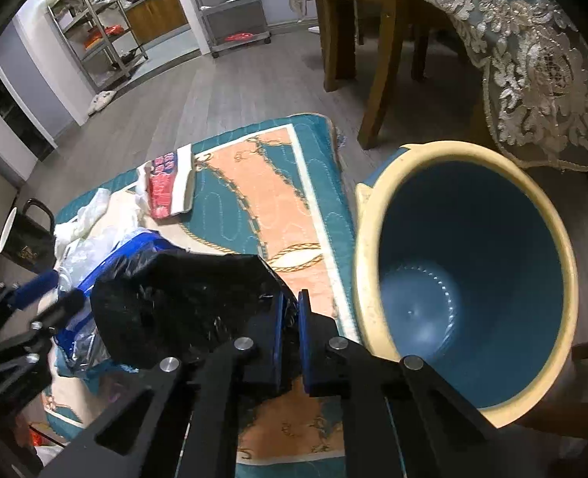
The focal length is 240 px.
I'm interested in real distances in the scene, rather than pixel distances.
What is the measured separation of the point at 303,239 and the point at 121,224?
0.773ft

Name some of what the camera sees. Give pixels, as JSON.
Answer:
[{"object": "crumpled black plastic bag", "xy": [177, 297]}, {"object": "lace tablecloth", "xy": [526, 65]}]

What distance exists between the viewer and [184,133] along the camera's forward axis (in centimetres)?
69.0

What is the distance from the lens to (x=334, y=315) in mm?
169

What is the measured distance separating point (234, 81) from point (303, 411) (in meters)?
1.05

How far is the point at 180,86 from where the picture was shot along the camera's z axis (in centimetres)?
90.6

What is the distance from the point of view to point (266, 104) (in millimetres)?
685

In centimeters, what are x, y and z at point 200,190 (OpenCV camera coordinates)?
(-10.3, -5.4, 24.5)

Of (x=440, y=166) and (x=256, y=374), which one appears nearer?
(x=256, y=374)

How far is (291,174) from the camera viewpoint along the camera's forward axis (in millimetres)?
230

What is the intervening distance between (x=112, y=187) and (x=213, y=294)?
0.992 ft

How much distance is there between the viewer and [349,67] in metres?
0.66

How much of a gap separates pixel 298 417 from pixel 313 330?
109mm

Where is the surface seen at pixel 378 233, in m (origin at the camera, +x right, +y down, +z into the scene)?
(0.059, -0.004, 0.160)

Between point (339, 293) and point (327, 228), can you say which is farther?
point (327, 228)

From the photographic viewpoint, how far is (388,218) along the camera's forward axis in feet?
0.61

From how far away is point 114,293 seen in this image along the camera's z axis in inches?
4.13
